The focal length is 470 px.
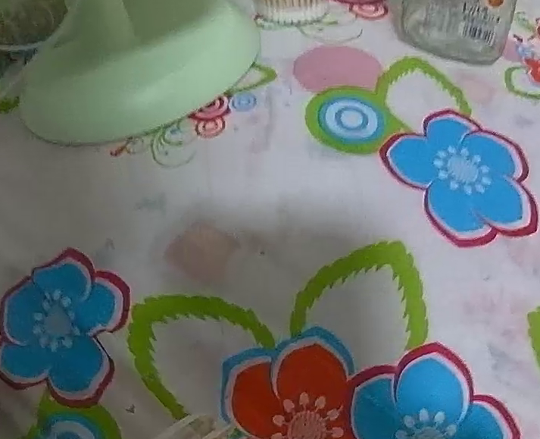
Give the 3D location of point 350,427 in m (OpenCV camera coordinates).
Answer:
(0.033, 0.078, 0.165)

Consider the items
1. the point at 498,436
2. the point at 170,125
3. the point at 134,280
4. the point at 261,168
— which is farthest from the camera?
the point at 170,125

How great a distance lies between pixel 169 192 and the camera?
0.241 m

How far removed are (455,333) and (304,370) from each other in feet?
0.224

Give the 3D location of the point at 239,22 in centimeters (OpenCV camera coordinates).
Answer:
(-1.8, -14.1, 30.9)

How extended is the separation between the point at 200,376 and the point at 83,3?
235 mm

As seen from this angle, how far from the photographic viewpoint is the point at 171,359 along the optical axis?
18.7 cm

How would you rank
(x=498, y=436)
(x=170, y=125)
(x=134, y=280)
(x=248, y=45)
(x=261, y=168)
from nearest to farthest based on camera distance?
(x=498, y=436), (x=134, y=280), (x=261, y=168), (x=170, y=125), (x=248, y=45)

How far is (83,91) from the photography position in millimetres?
275

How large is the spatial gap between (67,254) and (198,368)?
3.81 inches

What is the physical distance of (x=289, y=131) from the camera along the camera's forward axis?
0.260 meters

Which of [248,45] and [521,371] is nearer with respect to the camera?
[521,371]

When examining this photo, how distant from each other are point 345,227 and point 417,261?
3.7 centimetres

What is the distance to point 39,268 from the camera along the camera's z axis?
0.222 metres

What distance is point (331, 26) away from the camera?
1.069 ft

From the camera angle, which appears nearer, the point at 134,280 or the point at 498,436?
the point at 498,436

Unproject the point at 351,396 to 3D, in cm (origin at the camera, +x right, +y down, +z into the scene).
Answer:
(3.3, 6.8, 17.3)

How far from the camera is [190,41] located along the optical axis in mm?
291

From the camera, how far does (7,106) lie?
31.5 cm

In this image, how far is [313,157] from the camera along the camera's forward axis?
0.247 metres

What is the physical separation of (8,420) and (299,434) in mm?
133

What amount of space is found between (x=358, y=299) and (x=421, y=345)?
0.110 feet

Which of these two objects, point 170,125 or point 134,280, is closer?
point 134,280
